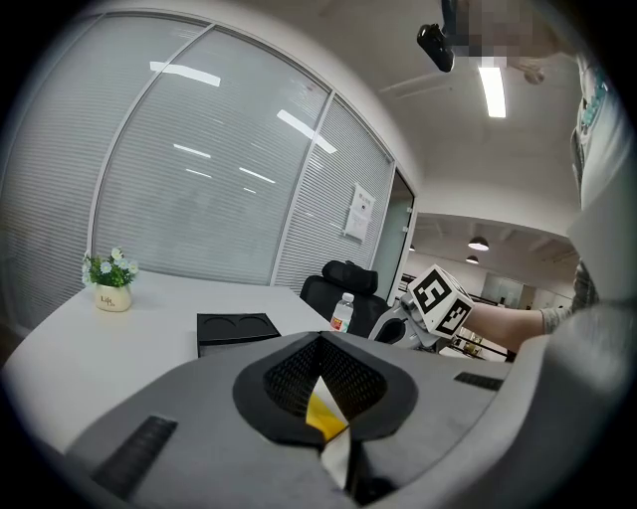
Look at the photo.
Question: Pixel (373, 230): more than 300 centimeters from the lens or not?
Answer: no

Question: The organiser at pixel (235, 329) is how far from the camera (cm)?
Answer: 32.6 centimeters

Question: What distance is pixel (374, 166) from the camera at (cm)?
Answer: 141.2 centimeters

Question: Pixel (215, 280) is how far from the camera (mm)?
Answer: 770 millimeters

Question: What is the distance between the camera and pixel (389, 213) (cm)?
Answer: 239.1 centimeters

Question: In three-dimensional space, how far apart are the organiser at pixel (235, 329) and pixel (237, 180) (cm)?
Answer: 77.3 centimeters

